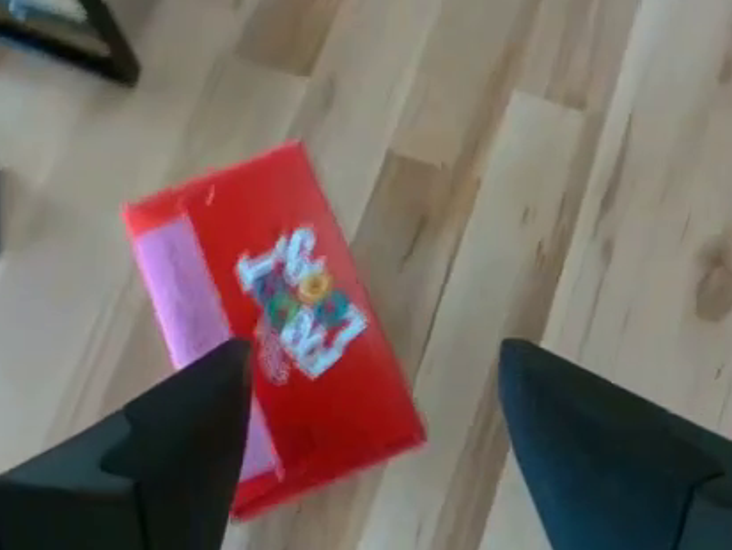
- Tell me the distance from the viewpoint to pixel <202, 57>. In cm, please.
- about 25.7 centimetres
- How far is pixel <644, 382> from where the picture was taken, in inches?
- about 9.5 inches
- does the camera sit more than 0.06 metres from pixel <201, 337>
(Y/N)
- Y
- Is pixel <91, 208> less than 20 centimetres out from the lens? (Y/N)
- N
